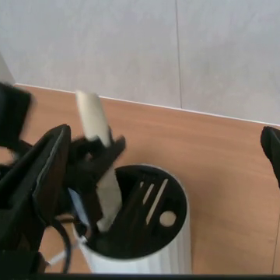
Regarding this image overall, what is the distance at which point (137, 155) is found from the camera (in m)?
0.724

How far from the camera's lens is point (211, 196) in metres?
0.572

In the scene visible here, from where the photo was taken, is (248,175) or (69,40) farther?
(69,40)

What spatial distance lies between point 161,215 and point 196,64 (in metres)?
0.494

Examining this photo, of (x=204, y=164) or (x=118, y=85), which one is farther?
(x=118, y=85)

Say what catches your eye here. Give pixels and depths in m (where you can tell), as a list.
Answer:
- holder (165, 260): 0.282 m
- cream handle (92, 116)

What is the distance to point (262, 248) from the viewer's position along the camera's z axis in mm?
463

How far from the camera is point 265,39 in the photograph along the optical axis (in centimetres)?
56.4

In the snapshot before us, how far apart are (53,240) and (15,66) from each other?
83.5cm

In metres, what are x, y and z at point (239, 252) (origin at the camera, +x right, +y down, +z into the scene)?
(0.186, 0.211, 0.464)

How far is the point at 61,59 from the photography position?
92.0 cm

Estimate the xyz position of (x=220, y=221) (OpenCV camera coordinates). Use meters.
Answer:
(0.168, 0.170, 0.521)

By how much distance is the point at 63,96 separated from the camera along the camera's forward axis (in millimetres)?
1015

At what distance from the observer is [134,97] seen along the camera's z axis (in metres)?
0.871

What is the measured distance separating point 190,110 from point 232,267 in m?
0.473

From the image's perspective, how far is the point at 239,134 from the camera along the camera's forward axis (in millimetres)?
694

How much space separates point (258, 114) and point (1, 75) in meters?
1.006
